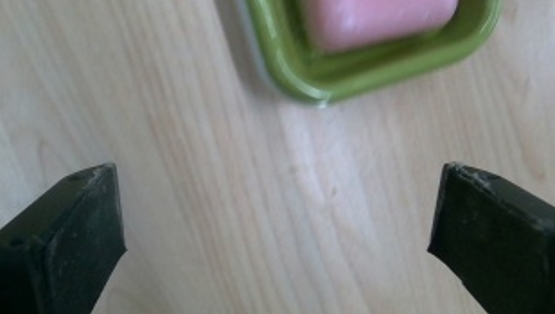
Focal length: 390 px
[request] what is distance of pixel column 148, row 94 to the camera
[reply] Roughly 16.9 centimeters from the viewpoint.
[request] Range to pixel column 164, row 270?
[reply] Around 17.9 centimeters.
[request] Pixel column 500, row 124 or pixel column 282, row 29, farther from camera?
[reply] Farther: pixel column 500, row 124
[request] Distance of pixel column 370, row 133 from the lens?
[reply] About 18.8 centimeters.
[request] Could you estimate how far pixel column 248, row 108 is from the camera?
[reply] Approximately 17.7 centimeters.
